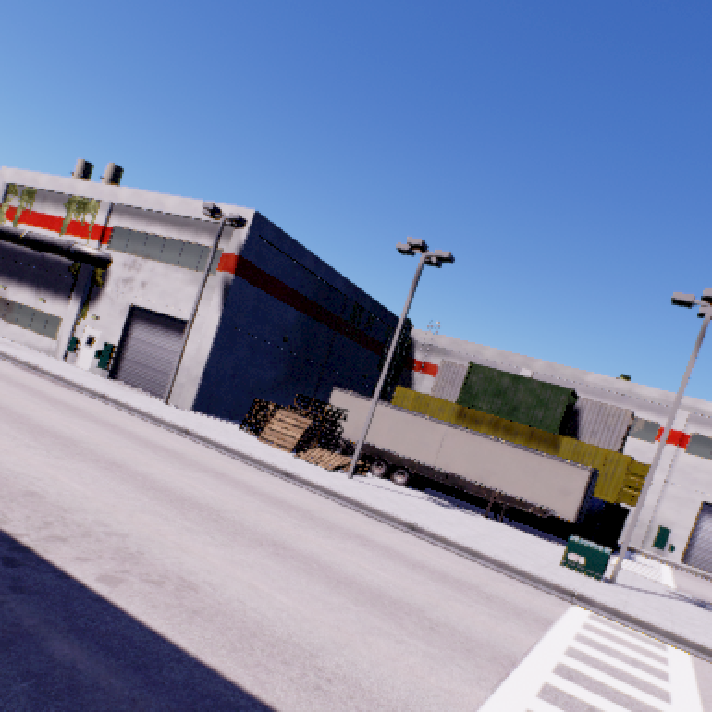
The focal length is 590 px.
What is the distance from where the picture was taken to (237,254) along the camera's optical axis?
1261 inches

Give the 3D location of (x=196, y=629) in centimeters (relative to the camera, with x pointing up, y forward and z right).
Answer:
(-325, 663, -189)

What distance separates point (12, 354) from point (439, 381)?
24.9 meters

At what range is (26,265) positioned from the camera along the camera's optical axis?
133 ft

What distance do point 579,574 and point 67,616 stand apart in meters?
17.1

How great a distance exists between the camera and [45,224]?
1597 inches

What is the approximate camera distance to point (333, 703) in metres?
5.87

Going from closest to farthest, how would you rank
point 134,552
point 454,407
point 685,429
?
point 134,552
point 454,407
point 685,429

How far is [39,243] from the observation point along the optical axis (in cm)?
3831

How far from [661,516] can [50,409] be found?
3794 centimetres

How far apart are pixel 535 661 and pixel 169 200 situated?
106 ft

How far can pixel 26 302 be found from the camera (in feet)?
131

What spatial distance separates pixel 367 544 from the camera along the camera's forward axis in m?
14.1

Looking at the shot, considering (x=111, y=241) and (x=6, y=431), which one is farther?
(x=111, y=241)

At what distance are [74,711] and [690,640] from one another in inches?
584

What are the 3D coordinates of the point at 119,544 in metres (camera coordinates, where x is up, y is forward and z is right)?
(-2.87, 8.66, -3.57)

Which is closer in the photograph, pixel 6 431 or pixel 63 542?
pixel 63 542

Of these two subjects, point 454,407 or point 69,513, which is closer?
point 69,513

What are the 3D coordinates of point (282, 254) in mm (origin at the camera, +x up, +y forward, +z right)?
(5535, 35035, -4185)

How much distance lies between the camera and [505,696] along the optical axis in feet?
24.5

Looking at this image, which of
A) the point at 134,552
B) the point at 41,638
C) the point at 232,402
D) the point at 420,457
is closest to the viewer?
the point at 41,638

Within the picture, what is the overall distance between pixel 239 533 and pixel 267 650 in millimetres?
4907

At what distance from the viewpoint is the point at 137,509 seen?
10830mm
